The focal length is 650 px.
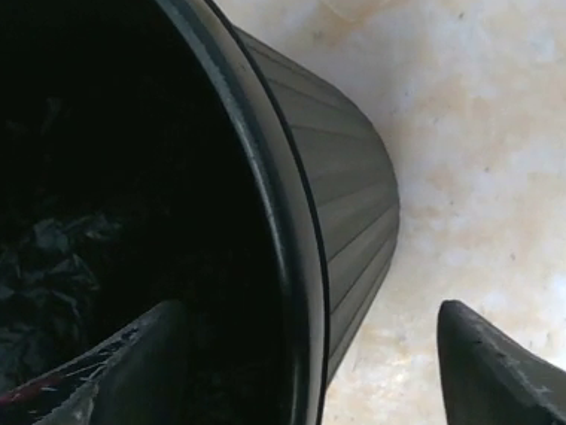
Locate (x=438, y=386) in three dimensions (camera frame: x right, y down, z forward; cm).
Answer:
(9.9, 11.1, 40.1)

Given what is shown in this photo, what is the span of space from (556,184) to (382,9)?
147 mm

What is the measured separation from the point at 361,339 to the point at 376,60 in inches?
6.94

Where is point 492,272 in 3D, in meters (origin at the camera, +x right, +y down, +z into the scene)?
(0.127, 0.036, 0.382)

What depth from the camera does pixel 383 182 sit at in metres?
0.345

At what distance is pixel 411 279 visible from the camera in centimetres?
39.9

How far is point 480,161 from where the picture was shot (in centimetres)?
37.7

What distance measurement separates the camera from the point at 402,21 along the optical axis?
0.384 metres

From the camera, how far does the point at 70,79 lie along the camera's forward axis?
0.253m

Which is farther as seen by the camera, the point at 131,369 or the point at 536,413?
the point at 131,369

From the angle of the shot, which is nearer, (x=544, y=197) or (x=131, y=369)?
(x=131, y=369)

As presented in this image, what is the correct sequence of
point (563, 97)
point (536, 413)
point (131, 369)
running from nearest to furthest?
1. point (536, 413)
2. point (131, 369)
3. point (563, 97)

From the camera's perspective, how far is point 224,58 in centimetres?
13.4

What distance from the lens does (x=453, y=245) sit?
15.28 inches

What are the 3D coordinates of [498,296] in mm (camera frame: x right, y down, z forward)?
(131, 51, 382)

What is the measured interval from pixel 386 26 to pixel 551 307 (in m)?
0.196

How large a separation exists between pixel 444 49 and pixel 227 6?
0.470 feet

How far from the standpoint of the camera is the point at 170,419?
0.411ft

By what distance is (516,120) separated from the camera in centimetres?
36.8

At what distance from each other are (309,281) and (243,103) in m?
0.040

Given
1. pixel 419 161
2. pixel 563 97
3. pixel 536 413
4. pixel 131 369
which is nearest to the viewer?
pixel 536 413

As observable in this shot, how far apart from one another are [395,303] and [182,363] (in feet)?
0.929

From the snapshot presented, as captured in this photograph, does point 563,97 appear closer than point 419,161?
Yes
